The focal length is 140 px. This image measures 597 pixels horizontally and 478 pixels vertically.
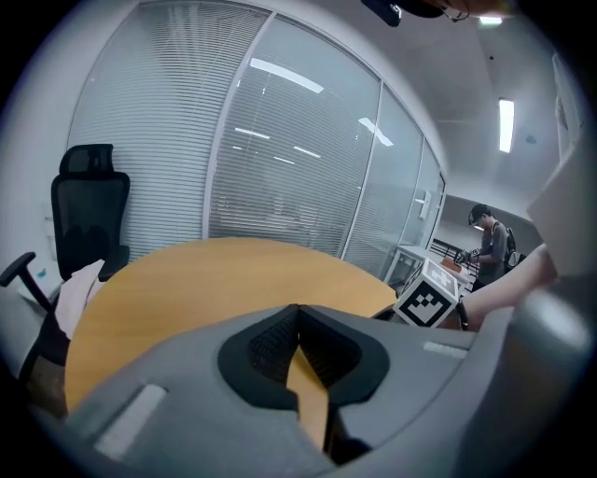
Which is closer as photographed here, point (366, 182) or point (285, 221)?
point (285, 221)

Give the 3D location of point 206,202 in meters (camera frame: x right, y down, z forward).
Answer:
(-0.491, -0.184, 0.666)

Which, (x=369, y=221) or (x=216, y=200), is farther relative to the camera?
(x=369, y=221)

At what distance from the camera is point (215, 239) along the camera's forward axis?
25.64 inches

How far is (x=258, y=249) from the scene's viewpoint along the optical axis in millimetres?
652

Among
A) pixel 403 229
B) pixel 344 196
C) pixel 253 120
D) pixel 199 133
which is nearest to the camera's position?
pixel 199 133

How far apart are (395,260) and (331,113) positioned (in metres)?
1.92

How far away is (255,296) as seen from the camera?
1.154 ft

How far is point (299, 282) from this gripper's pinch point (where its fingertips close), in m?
0.37

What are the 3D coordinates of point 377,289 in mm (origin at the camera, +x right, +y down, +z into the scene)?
(332, 226, 525)

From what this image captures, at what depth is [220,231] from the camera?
30.19 inches

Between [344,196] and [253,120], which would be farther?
[344,196]

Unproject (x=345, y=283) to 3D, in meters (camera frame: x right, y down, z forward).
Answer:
(0.188, 0.187, 0.527)

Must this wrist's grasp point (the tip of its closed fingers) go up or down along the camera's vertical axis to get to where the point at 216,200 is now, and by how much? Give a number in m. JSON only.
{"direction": "up", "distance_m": 0.253}

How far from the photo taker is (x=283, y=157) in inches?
30.52

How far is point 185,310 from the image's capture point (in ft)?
0.78

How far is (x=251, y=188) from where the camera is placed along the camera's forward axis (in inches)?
30.06

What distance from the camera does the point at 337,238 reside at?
119.1 centimetres

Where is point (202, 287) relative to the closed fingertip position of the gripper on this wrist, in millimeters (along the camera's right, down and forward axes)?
(-262, 82, 212)

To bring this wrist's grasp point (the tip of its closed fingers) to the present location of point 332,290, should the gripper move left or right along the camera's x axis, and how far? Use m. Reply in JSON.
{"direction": "right", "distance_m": 0.110}

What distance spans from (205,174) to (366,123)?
49.33 inches

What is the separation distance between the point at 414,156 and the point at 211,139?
7.091 feet

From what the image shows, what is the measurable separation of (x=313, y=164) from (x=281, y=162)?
0.23m

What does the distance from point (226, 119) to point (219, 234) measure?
650mm

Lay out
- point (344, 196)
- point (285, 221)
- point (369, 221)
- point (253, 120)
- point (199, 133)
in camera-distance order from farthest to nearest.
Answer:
point (369, 221) > point (344, 196) > point (285, 221) > point (253, 120) > point (199, 133)

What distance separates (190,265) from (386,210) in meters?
1.69

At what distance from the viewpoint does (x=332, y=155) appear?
90.5 cm
